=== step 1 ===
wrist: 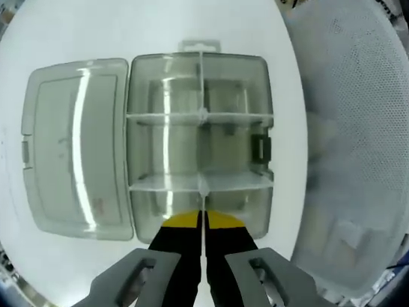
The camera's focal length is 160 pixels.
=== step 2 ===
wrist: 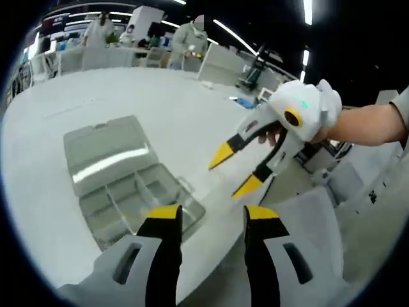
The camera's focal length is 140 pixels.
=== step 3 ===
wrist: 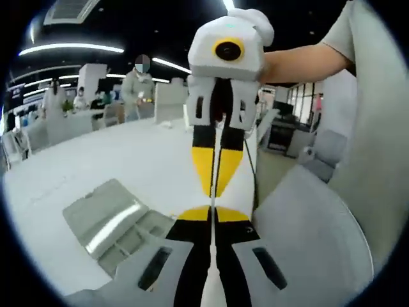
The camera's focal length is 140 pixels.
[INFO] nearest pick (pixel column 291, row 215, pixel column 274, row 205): pixel column 291, row 215
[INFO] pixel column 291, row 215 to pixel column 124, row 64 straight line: 517.2 cm
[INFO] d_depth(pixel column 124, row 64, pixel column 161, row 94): 216.0 cm
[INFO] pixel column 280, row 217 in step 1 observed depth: 17.8 cm
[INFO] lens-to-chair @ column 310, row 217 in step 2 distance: 16.2 cm
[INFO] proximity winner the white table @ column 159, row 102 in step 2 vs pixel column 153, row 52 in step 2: the white table @ column 159, row 102 in step 2
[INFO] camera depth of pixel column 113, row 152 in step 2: 19.4 cm
